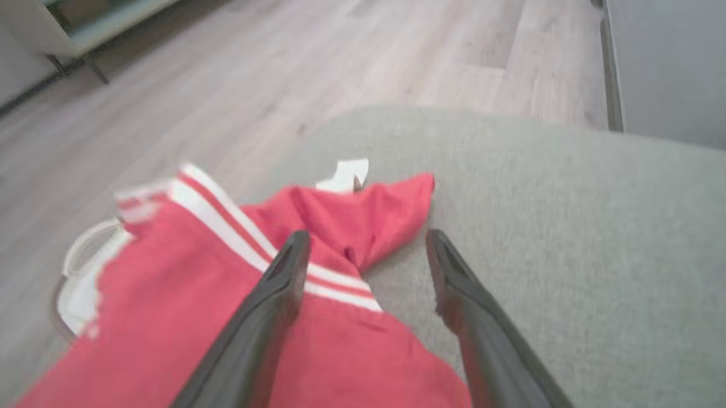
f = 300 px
What is the range offset of the spot at pixel (414,10) behind the spot at pixel (62,11)?
A) 12 centimetres B) 51 centimetres C) 25 centimetres D) 107 centimetres
B

What is the range offset of the spot at pixel (301,50) behind the spot at pixel (161,125)?
A) 33 centimetres B) 7 centimetres C) 73 centimetres D) 15 centimetres
A

What is the range offset of the spot at pixel (550,199) behind the spot at pixel (424,311)?
A) 10 centimetres B) 5 centimetres C) 22 centimetres
B

